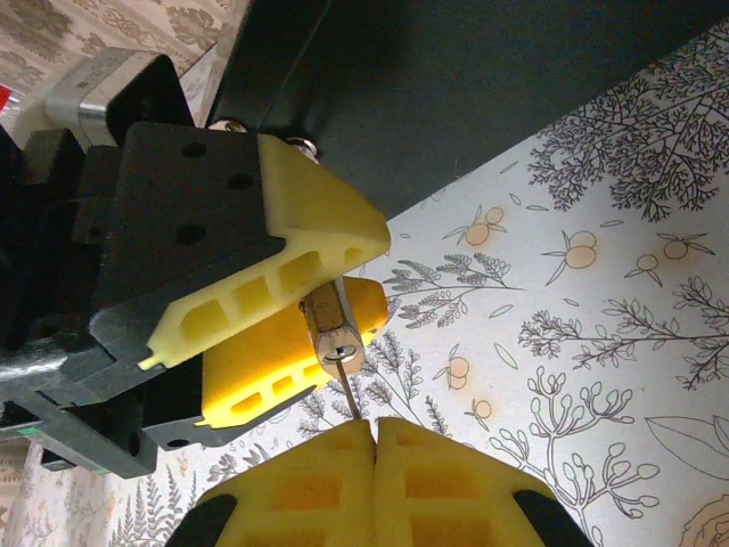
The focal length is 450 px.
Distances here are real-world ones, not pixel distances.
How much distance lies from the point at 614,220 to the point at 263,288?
133 mm

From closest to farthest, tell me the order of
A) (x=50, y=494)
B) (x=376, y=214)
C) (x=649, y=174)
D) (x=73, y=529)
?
(x=376, y=214), (x=649, y=174), (x=73, y=529), (x=50, y=494)

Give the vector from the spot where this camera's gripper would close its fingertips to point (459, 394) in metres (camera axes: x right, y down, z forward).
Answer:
(0.037, 0.015, 0.093)

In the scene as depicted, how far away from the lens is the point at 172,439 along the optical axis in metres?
0.12

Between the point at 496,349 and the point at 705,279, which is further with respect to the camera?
the point at 496,349

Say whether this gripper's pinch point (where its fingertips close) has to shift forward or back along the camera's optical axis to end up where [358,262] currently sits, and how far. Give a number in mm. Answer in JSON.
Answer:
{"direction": "forward", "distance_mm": 18}

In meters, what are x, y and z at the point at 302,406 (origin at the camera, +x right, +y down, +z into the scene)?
(-0.037, 0.075, 0.250)

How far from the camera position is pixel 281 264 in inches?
3.77

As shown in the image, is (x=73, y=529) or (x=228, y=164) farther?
(x=73, y=529)

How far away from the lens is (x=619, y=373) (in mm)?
148

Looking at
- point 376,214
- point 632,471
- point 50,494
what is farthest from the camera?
point 50,494

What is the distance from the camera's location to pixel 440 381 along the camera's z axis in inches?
7.65

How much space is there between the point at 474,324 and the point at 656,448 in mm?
77

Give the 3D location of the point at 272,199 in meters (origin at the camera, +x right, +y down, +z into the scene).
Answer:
(-0.020, -0.016, 0.096)

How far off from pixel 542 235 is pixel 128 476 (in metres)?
0.17

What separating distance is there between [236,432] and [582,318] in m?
0.12

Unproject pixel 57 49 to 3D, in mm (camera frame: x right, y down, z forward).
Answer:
(-423, -305, 600)

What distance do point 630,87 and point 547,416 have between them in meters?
0.13

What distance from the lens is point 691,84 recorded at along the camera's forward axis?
158mm

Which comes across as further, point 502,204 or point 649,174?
point 502,204

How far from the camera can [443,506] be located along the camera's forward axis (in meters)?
0.06

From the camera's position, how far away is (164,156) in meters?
0.10

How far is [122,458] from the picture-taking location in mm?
116

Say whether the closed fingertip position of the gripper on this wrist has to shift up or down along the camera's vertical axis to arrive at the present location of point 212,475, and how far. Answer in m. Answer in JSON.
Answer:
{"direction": "down", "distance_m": 0.097}

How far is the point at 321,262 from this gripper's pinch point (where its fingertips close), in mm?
41

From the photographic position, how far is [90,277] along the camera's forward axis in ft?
0.30

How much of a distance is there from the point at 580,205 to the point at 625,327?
51mm
